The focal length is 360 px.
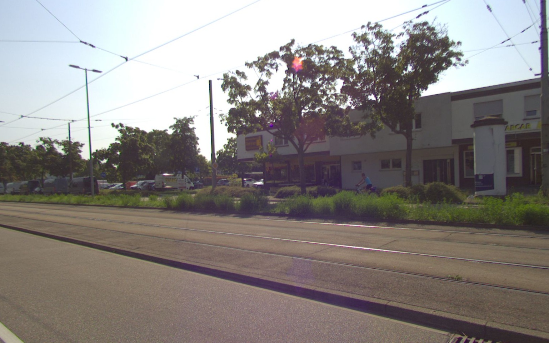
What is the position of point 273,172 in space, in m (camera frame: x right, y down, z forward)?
(-0.14, 0.13, 39.68)

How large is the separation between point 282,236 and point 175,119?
40421mm

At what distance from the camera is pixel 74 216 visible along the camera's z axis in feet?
58.7

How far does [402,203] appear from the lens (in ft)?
37.3

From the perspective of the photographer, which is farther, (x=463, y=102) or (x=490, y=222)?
(x=463, y=102)

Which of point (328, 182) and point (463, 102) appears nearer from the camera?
point (463, 102)

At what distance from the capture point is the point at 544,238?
766 cm

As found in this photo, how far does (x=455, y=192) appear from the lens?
1932 centimetres

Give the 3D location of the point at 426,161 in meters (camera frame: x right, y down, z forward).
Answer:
(12.37, -0.76, 29.37)

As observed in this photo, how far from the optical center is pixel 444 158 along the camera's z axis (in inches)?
1116

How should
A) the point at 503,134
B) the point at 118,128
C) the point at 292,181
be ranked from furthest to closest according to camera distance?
the point at 118,128, the point at 292,181, the point at 503,134

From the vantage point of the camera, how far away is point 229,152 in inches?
2663

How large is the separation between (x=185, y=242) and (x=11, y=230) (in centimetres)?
917

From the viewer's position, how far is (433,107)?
26728mm

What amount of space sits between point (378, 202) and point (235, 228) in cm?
474

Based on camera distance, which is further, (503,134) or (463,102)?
(463,102)

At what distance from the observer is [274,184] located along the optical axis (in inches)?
1337

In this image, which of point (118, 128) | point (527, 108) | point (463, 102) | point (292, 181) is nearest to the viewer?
point (527, 108)

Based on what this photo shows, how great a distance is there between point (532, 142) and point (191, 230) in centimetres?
2451

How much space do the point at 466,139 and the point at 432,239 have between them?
20224 mm

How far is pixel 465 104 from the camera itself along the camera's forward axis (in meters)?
25.5

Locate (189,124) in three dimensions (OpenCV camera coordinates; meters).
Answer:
(-11.32, -6.03, 47.28)

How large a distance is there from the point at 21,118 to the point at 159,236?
52.7 feet
